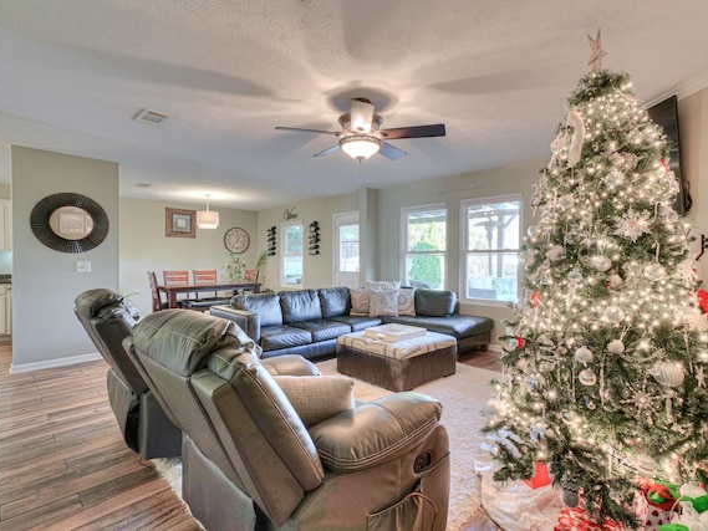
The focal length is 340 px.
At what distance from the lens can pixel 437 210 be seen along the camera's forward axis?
5.38 metres

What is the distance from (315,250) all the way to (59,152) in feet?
13.7

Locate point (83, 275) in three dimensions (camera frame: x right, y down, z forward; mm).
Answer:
(-3265, 121, 4350)

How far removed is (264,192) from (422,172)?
10.1 ft

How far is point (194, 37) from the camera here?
196cm

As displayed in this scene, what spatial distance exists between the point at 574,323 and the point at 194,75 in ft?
8.77

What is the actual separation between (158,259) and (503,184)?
684 centimetres

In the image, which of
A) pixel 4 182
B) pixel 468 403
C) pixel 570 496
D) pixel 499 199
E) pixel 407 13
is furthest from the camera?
pixel 4 182

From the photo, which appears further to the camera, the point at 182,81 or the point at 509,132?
the point at 509,132

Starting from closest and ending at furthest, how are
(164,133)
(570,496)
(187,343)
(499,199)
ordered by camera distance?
1. (187,343)
2. (570,496)
3. (164,133)
4. (499,199)

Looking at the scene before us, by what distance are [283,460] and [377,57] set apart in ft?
7.09

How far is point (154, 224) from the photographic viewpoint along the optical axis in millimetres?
7419

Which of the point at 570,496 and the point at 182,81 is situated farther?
the point at 182,81

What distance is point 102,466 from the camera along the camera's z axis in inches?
82.6

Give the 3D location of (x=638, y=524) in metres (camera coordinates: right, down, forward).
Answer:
(1.04, 0.94, 1.20)

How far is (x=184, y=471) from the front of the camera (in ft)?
5.50

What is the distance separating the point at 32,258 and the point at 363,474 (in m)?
4.71

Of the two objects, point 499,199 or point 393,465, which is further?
point 499,199

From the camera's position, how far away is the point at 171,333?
1.15 meters

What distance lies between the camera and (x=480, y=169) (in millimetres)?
4688

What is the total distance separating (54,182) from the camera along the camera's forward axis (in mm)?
4154

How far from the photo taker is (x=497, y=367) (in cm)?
378

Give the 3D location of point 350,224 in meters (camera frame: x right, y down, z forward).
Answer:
(-0.05, -0.79, 6.59)
